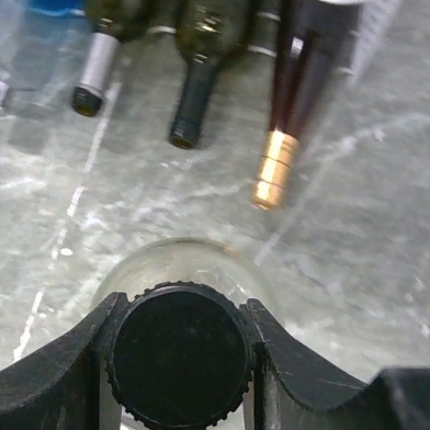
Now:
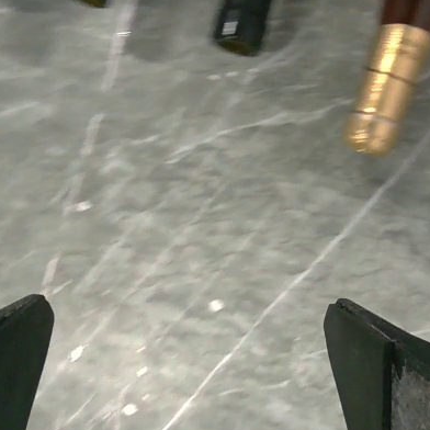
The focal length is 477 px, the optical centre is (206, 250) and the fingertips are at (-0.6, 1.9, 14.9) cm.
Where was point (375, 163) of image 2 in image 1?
[271, 218]
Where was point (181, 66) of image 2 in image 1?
[141, 157]
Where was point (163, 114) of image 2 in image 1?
[129, 188]
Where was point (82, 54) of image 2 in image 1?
[70, 147]
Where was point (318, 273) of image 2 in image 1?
[240, 292]
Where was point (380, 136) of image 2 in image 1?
[275, 196]
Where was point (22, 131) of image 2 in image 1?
[19, 198]
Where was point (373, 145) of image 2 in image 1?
[271, 201]
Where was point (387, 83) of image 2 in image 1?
[277, 166]
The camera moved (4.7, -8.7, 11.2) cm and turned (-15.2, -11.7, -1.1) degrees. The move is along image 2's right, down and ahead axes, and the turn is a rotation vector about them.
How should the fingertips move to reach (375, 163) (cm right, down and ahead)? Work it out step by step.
Same point in image 1: (271, 218)
Lens distortion: small
Corrected for the turn = (271, 218) rotated by (15.2, 11.7, 1.1) degrees = (384, 82)
Disparity in y = 82 - 163 = -81 px
Pixels from centre = 82 - 250 = -168 px
Depth = (focal length · move down - pixels from centre · move ahead) / disparity = (477 · (-8.7) - (-168) · 11.2) / (-81) = (-4149.9 - (-1881.6)) / (-81) = -2268.3 / (-81) = 28.0 cm
Right of the camera = (x - centre x) · depth / focal length = (375 - 206) · 28.0 / 477 = 9.9 cm
Down from the camera = (y - centre y) · depth / focal length = (163 - 250) · 28.0 / 477 = -5.1 cm
Offset = (right, down, depth) - fingertips = (9.9, -5.1, 28.0) - (-0.6, 1.9, 14.9) = (10.5, -7.0, 13.1) cm
Between the fingers? no
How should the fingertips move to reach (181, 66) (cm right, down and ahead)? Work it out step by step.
Same point in image 1: (141, 157)
Lens distortion: small
Corrected for the turn = (141, 157) rotated by (15.2, 11.7, 1.1) degrees = (241, 15)
Disparity in x = 241 - 181 = 60 px
Pixels from centre = 241 - 206 = 35 px
Depth = (focal length · move right - pixels from centre · move ahead) / disparity = (477 · 4.7 - 35 · 11.2) / 60 = (2241.9 - 392) / 60 = 1849.9 / 60 = 30.8 cm
Right of the camera = (x - centre x) · depth / focal length = (181 - 206) · 30.8 / 477 = -1.6 cm
Down from the camera = (y - centre y) · depth / focal length = (66 - 250) · 30.8 / 477 = -11.9 cm
Offset = (right, down, depth) - fingertips = (-1.6, -11.9, 30.8) - (-0.6, 1.9, 14.9) = (-1.0, -13.8, 15.9) cm
Between the fingers? no
